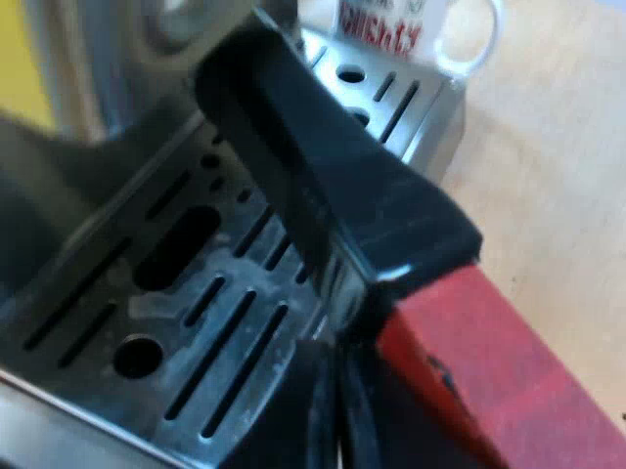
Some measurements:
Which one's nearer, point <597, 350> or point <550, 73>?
Point <597, 350>.

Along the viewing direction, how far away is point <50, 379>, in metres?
0.223 m.

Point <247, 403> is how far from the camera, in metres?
0.228 m.

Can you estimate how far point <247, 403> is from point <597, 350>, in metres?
0.209 m.

